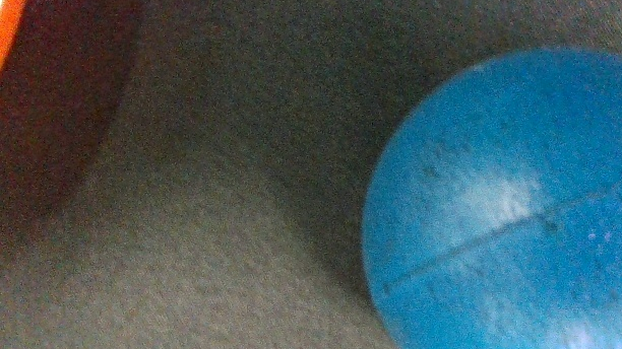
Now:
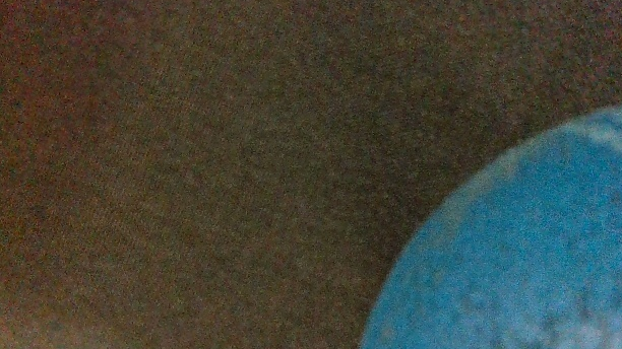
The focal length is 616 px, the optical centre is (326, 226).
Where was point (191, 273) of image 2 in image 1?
[265, 189]
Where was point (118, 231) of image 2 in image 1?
[219, 163]
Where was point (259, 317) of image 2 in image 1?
[308, 216]
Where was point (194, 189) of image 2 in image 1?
[266, 136]
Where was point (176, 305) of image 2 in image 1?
[256, 209]
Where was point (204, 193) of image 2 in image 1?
[273, 139]
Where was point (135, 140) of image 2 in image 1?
[230, 106]
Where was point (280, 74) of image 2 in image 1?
[319, 64]
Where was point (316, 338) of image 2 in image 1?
[343, 228]
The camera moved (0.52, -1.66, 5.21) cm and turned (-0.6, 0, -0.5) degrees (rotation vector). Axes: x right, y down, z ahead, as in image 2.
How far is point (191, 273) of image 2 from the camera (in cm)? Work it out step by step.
In image 1: (265, 189)
Lens distortion: small
Corrected for the turn = (265, 189) rotated by (0.6, 0, 0.5) degrees = (265, 182)
Disparity in y = 182 - 273 = -91 px
Pixels from centre = 182 - 226 = -44 px
Depth = (focal length · move down - pixels from centre · move ahead) / disparity = (616 · (-1.66) - (-44) · 5.21) / (-91) = (-1022.56 - (-229.24)) / (-91) = -793.32 / (-91) = 8.7 cm
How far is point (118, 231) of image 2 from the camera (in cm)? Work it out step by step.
In image 1: (219, 163)
Lens distortion: small
Corrected for the turn = (219, 163) rotated by (0.6, 0, 0.5) degrees = (219, 156)
Disparity in x = 219 - 118 = 101 px
Pixels from centre = 219 - 326 = -107 px
Depth = (focal length · move right - pixels from centre · move ahead) / disparity = (616 · 0.52 - (-107) · 5.21) / 101 = (320.32 - (-557.47)) / 101 = 877.79 / 101 = 8.7 cm
